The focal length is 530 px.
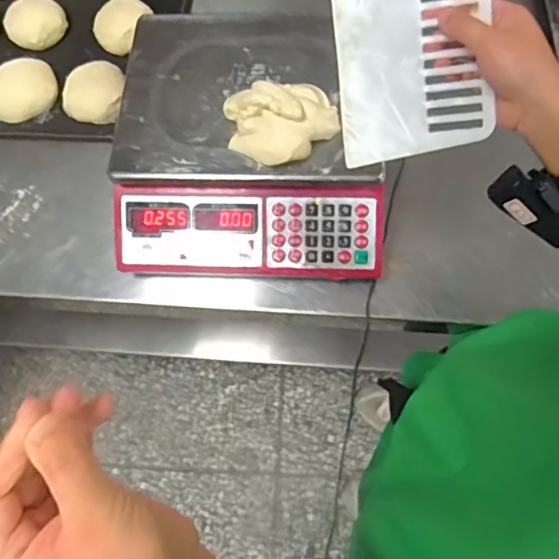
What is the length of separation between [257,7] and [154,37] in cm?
23.8

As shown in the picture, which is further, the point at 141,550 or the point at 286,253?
the point at 286,253

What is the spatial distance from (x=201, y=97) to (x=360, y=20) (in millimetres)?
238

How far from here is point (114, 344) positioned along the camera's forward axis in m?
1.20

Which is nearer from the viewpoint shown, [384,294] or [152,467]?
[384,294]

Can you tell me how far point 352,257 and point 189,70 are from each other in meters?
0.28

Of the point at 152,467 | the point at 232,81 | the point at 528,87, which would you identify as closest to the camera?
the point at 528,87

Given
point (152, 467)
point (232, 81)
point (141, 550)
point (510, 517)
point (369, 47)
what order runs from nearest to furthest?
point (141, 550) < point (510, 517) < point (369, 47) < point (232, 81) < point (152, 467)

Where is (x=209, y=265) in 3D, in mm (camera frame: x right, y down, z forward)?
(-79, -18, 593)

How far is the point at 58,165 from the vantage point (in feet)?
2.24

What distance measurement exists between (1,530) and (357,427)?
1.16 metres

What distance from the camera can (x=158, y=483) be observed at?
1321 mm

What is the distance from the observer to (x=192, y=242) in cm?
58.7

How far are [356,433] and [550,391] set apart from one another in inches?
40.19

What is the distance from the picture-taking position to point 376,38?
1.279 feet

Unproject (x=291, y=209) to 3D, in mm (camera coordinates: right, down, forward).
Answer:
(13, -78, 570)

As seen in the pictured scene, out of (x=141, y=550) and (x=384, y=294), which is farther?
(x=384, y=294)

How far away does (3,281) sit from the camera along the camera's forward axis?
0.65 meters

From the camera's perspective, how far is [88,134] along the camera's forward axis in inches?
27.05

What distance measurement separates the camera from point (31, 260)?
25.73 inches

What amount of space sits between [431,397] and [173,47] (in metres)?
0.47

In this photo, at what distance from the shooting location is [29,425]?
22.5 centimetres

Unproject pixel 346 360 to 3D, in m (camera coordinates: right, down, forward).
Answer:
(0.146, 0.169, 1.185)
